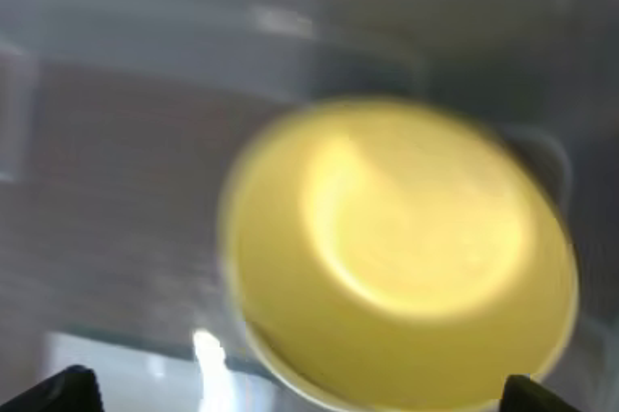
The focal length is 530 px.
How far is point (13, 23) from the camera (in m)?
0.276
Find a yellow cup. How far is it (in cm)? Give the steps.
Pixel: (396, 246)
Edge pixels: (222, 260), (572, 260)
Size in pixels = 572 − 222 = 350 px
Real size ≈ 12.5 cm
Depth = focal length × real size / size in pixels = 530 × 12.5 / 350 = 18.9 cm
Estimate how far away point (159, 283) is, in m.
0.271
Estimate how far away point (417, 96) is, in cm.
25.2
